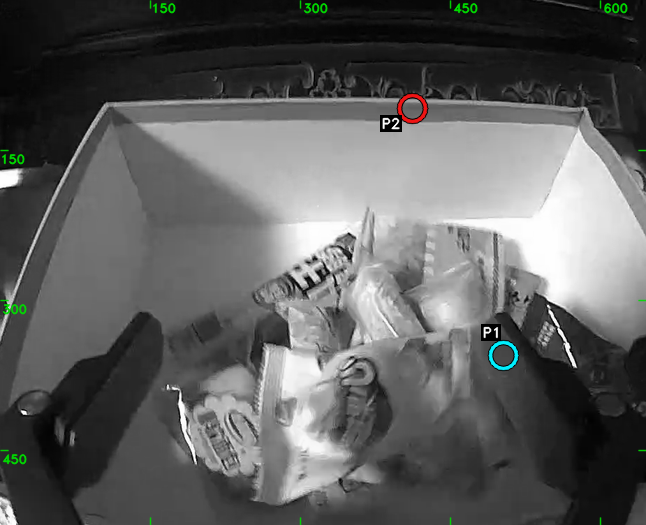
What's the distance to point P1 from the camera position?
Estimated at 0.102 m.
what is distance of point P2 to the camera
Somewhere near 0.240 m.
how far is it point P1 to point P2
About 0.180 m apart.
